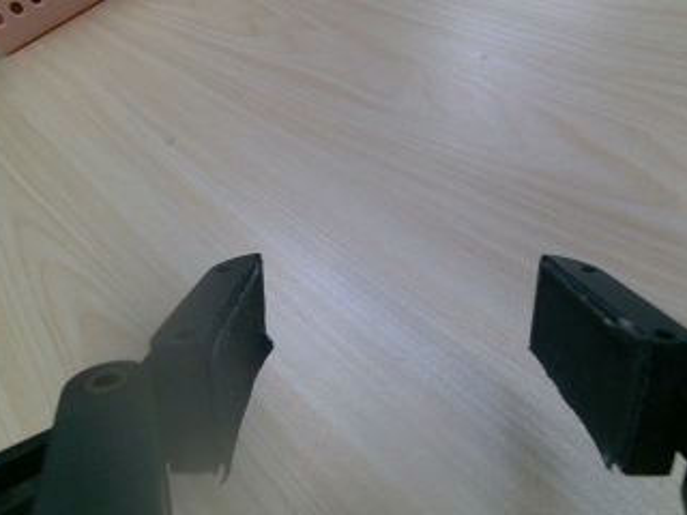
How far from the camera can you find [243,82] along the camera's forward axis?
25.7 centimetres

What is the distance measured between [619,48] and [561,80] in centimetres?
3.3

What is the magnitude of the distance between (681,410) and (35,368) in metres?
0.20

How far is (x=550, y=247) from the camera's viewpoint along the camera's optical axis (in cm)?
15.8

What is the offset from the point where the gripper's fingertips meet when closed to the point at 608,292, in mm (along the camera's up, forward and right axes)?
(0, -34, 33)

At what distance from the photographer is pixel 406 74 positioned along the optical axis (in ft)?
0.75

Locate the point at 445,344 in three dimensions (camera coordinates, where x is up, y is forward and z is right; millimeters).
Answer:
(-28, 147, 32)

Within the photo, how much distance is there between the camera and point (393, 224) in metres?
0.18

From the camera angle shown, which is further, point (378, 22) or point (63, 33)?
point (63, 33)

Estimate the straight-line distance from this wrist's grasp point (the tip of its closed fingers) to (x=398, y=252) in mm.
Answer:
60

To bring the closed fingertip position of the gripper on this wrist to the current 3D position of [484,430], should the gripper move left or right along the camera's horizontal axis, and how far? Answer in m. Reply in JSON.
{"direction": "right", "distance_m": 0.027}

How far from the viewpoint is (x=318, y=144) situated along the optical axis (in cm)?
21.4

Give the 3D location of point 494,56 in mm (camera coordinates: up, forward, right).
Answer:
(97, 223, 73)

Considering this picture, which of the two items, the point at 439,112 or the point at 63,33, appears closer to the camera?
the point at 439,112

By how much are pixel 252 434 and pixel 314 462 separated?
2.2 centimetres

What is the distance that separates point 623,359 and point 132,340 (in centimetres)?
16.2

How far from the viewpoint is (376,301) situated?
6.36 inches

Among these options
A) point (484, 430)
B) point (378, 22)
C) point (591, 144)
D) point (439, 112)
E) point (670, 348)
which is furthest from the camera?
point (378, 22)

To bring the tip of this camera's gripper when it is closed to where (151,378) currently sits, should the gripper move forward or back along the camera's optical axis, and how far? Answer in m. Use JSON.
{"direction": "back", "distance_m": 0.044}

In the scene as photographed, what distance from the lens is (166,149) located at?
9.37 inches

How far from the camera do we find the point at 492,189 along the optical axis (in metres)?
0.18

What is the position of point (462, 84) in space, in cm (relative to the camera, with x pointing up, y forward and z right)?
(8.1, 21.6, 5.6)

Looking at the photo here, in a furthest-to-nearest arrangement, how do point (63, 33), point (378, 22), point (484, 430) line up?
point (63, 33), point (378, 22), point (484, 430)

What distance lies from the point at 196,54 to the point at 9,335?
18.8cm

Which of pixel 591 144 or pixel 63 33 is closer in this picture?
pixel 591 144

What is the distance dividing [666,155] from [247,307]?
167 mm

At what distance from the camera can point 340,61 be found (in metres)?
0.25
